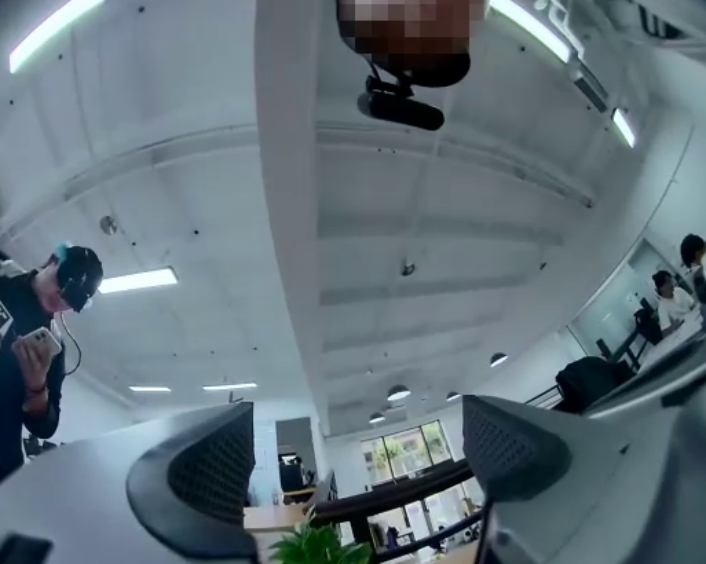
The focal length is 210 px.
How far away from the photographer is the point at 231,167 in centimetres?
200.3

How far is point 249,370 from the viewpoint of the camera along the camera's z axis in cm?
486.9

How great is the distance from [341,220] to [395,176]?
849 millimetres

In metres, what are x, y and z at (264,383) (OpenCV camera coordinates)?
(-2.477, 2.759, 5.128)

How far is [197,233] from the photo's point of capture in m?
2.391

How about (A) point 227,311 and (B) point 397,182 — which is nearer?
(B) point 397,182

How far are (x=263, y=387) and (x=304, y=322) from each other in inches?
185.97

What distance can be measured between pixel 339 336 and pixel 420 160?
11.503 ft

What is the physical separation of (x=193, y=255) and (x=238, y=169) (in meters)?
1.396

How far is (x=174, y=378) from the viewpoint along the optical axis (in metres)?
4.152

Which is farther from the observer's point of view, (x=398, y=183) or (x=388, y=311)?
(x=388, y=311)

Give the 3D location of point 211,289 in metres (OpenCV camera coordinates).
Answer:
(-2.286, 0.080, 3.019)

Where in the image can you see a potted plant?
(328, 563)

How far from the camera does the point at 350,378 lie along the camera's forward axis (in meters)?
5.588

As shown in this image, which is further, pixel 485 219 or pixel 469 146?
pixel 485 219

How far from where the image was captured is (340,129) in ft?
5.813

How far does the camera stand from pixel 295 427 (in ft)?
14.565

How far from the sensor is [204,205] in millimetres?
2191
